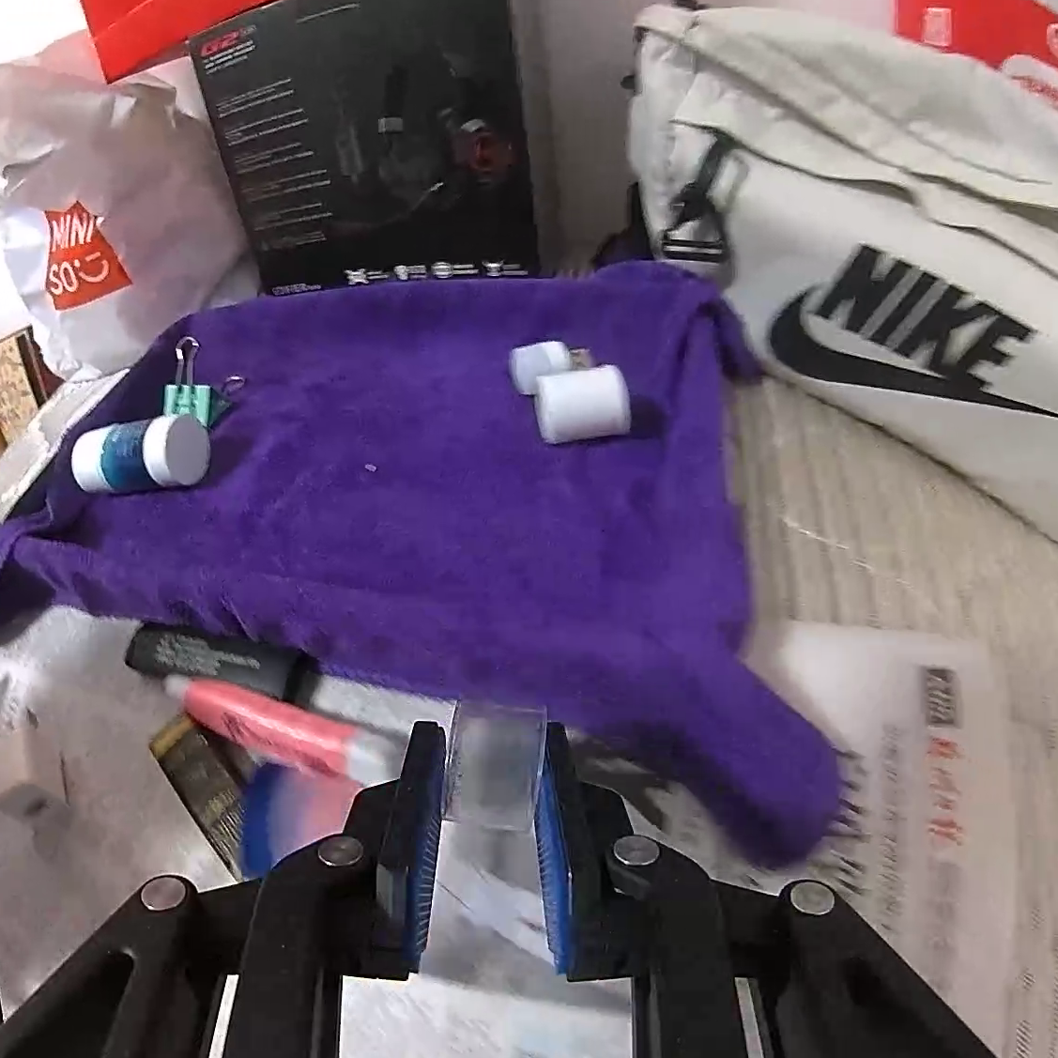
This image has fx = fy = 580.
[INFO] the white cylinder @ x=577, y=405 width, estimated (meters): 0.036
